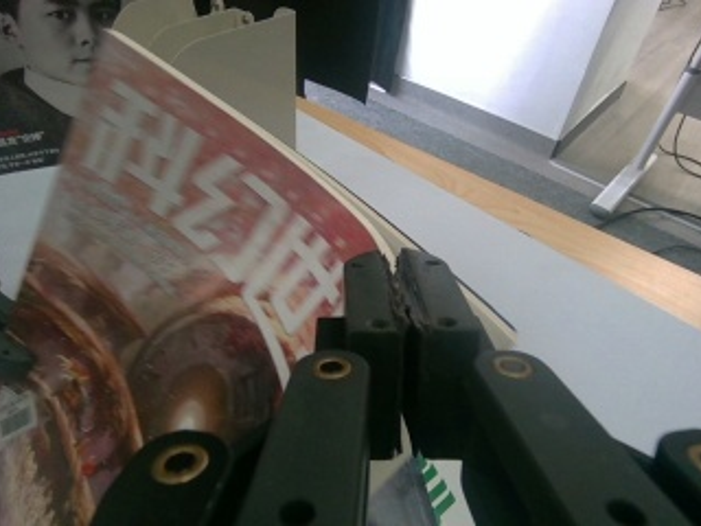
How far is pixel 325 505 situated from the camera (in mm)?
49

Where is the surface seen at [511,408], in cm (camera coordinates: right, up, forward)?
(2.1, -1.9, 6.2)

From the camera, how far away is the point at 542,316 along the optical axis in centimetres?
38.7

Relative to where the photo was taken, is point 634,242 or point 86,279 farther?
point 634,242

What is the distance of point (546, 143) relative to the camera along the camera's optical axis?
1788mm

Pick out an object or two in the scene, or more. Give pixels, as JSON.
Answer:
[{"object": "curled cover", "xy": [182, 272]}]

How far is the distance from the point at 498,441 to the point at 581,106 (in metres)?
2.032

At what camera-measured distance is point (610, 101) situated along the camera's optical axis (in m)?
2.148

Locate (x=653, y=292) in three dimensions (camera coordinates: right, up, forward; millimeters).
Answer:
(285, -28, 445)

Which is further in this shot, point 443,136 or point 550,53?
point 443,136

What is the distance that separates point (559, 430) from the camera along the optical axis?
0.058 m

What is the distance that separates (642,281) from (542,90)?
146.1 cm

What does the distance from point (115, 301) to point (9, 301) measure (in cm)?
11.8

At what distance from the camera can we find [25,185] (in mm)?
462

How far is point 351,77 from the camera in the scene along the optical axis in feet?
5.225

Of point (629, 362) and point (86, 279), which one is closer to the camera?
point (86, 279)

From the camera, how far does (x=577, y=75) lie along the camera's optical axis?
160.9 centimetres

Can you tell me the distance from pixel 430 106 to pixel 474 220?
66.02 inches
